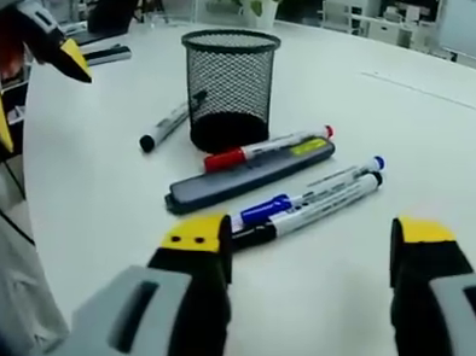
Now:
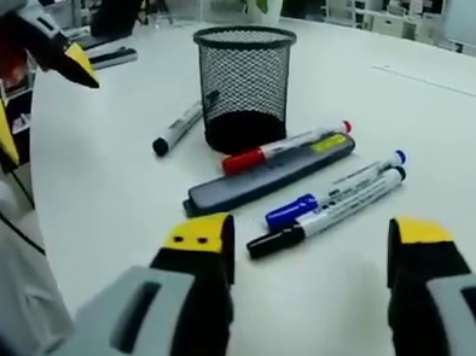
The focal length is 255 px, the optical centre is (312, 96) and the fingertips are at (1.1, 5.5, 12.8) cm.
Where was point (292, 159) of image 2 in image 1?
[271, 161]
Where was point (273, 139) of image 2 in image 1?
[256, 140]
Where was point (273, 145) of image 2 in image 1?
[254, 146]
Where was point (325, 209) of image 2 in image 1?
[298, 209]
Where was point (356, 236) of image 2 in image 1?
[331, 236]
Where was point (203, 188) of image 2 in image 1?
[184, 184]
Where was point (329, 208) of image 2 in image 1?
[302, 208]
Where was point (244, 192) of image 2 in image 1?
[223, 190]
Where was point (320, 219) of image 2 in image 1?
[293, 218]
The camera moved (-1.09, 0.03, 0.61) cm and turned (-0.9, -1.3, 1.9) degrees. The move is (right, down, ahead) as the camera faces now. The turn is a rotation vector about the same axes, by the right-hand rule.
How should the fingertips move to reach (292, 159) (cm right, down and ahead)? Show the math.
Same point in image 1: (271, 161)
Lens distortion: too large to triangulate
Depth by eye ≈ 19.2 cm
Right of the camera ≈ -1.5 cm
Down from the camera ≈ 4.9 cm
From the fingertips = (right, down, depth) - fingertips = (-1.5, 4.9, 19.2) - (1.1, 5.5, 12.8) = (-2.6, -0.6, 6.4) cm
Between the fingers? no
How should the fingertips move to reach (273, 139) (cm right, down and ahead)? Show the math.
Same point in image 1: (256, 140)
Lens distortion: too large to triangulate
Depth by eye ≈ 22.4 cm
Right of the camera = (x - centre x) · depth / focal length = (273 - 312) · 22.4 / 255 = -3.4 cm
Down from the camera = (y - centre y) · depth / focal length = (139 - 96) · 22.4 / 255 = 3.8 cm
From the fingertips = (right, down, depth) - fingertips = (-3.4, 3.8, 22.4) - (1.1, 5.5, 12.8) = (-4.5, -1.7, 9.6) cm
Between the fingers? no
